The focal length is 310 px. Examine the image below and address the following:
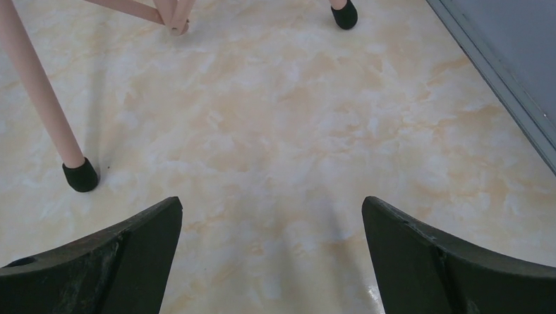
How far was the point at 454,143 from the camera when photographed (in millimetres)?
227

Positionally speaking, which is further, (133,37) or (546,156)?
(133,37)

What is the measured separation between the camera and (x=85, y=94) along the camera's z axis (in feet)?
0.95

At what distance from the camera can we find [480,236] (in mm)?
197

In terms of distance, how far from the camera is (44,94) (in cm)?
18.7

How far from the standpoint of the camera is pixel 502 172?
0.21m

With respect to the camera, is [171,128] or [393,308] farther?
[171,128]

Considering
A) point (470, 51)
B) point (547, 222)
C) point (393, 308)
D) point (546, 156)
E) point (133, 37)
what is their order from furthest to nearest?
point (133, 37)
point (470, 51)
point (546, 156)
point (547, 222)
point (393, 308)

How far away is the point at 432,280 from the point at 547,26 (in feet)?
0.90

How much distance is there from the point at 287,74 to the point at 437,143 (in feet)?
0.45

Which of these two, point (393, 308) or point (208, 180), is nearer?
point (393, 308)

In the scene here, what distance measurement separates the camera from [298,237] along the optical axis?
21.0cm

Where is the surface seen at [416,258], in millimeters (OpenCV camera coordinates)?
(43, 32, 94)

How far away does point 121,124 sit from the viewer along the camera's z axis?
0.27 m

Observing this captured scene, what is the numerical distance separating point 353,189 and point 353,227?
27 mm

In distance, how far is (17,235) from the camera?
9.26 inches

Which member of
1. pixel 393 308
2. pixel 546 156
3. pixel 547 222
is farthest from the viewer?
pixel 546 156

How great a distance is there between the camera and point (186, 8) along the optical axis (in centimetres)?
25.0

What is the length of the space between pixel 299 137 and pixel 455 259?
174mm

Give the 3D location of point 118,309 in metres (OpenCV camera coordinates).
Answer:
(-0.048, 0.046, 0.089)

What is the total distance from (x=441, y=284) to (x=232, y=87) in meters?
0.23

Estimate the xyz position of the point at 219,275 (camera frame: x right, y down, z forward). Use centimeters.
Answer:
(-3.9, 8.0, 20.5)

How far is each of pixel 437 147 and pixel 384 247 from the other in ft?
0.45
